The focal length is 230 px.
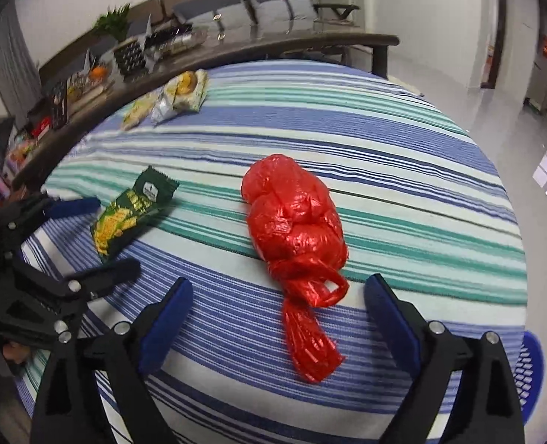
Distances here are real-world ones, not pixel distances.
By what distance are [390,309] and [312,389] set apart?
5.3cm

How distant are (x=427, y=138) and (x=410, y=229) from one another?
0.129 metres

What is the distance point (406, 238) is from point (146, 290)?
16.8cm

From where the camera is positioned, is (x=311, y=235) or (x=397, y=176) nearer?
(x=311, y=235)

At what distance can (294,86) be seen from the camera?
0.927 ft

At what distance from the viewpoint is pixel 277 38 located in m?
0.458

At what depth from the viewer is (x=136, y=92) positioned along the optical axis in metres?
0.388

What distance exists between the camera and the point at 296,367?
87 millimetres

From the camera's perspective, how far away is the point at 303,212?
0.355 feet

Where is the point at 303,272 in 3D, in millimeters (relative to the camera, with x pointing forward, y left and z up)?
(96, -13, -22)

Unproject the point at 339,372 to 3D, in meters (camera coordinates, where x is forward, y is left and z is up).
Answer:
(0.089, -0.031, -0.072)

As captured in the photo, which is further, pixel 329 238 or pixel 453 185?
pixel 453 185

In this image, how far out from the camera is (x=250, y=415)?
0.080 m

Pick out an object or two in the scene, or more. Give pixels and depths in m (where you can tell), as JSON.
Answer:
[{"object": "blue mesh basket", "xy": [532, 369]}, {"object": "green packet", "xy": [132, 213], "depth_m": 0.150}, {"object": "knotted red plastic bag", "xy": [296, 224], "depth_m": 0.106}]

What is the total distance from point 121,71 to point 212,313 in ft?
2.846

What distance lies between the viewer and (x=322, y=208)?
0.111 m

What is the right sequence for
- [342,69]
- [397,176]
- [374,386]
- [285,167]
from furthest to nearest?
[342,69] > [397,176] > [285,167] > [374,386]

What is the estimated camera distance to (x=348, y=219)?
0.141m
